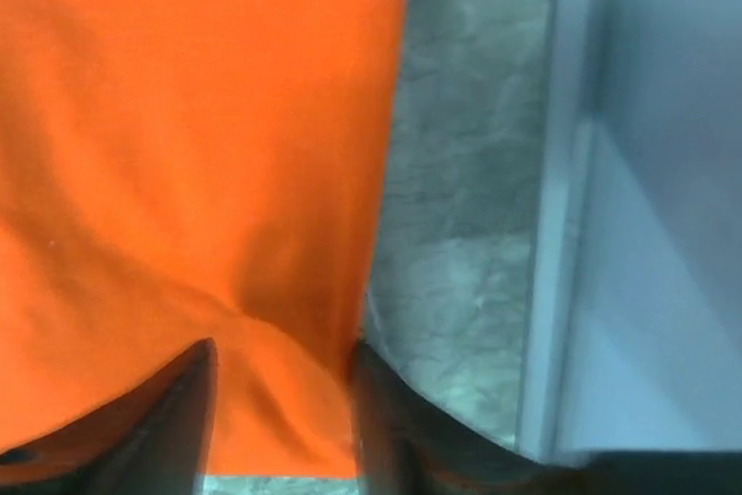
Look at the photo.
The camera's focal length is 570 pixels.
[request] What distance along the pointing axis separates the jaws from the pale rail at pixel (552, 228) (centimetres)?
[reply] 4.5 cm.
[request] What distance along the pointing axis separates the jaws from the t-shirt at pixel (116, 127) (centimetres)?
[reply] 3.2 cm.
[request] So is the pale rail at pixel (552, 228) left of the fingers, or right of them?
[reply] Right.
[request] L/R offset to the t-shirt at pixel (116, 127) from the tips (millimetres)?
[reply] 38 mm left.
